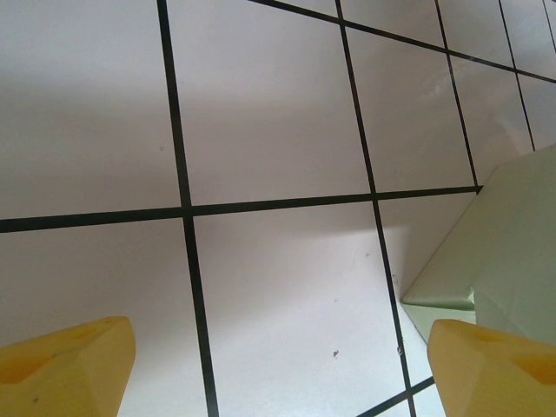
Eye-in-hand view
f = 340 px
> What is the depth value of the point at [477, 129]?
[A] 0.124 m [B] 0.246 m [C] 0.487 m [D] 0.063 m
[B] 0.246 m
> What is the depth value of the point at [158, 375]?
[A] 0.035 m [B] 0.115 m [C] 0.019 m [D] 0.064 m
[B] 0.115 m
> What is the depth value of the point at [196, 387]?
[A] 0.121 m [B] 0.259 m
[A] 0.121 m
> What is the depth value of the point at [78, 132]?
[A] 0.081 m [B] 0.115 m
[B] 0.115 m
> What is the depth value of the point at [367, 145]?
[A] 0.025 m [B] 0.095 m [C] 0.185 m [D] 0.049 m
[C] 0.185 m
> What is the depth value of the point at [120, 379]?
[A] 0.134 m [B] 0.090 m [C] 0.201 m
[B] 0.090 m
